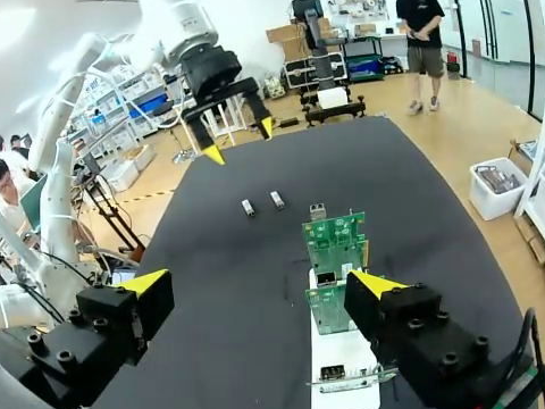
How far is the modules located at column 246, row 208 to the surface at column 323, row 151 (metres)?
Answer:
approx. 0.262 m
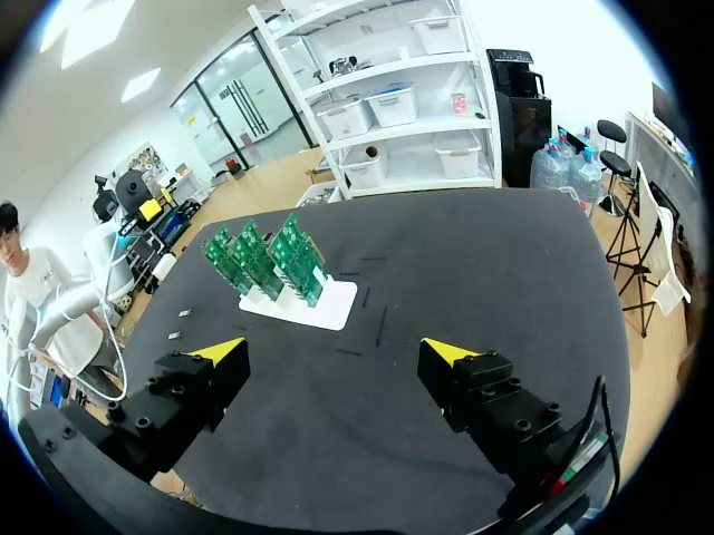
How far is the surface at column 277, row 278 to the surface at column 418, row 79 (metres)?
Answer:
approx. 1.745 m
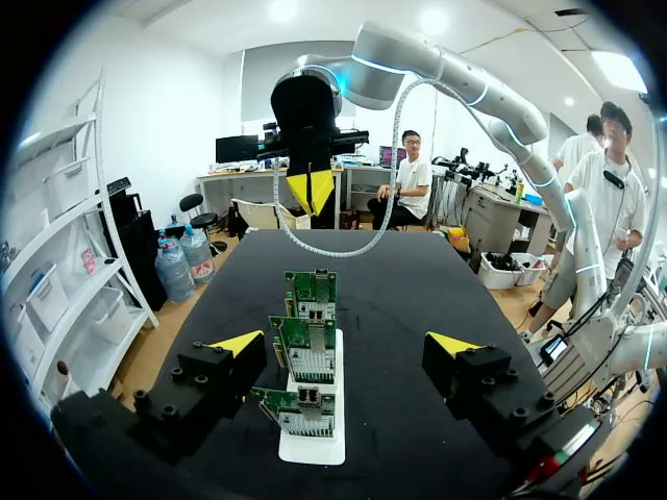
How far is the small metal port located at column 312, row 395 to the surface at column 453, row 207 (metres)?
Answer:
approx. 2.542 m
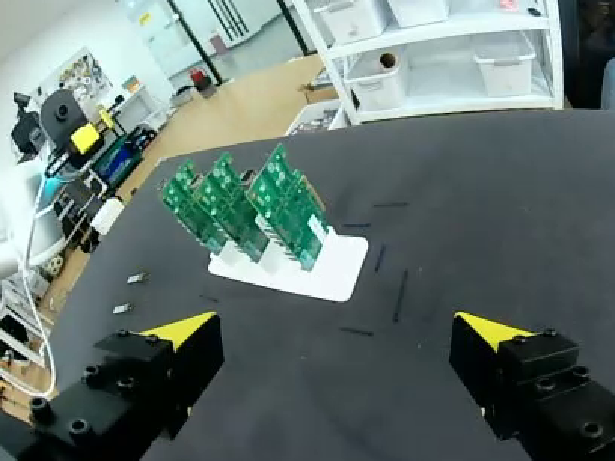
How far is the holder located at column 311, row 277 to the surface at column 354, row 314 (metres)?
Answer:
approx. 0.073 m
